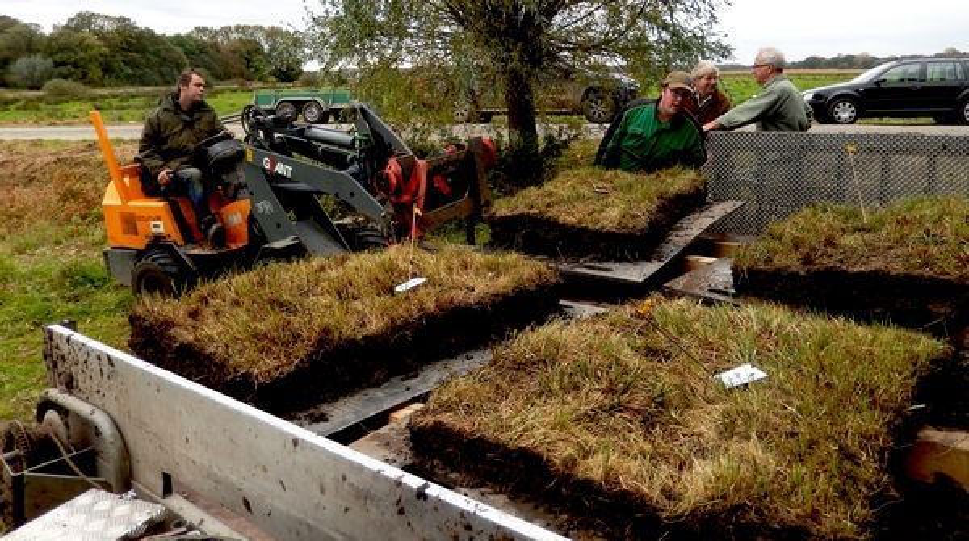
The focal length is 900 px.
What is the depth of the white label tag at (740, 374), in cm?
248.0
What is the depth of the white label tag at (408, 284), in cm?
340.4
